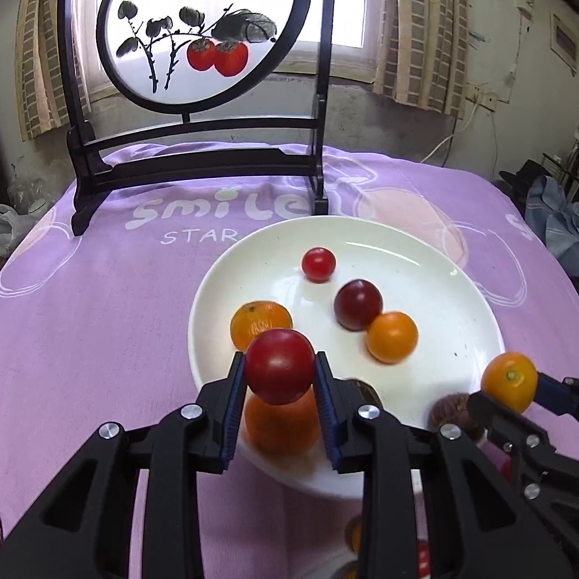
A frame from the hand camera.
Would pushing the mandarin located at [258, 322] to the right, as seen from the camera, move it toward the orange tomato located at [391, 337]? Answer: yes
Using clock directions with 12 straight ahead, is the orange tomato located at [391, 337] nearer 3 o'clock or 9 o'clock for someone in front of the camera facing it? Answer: 9 o'clock
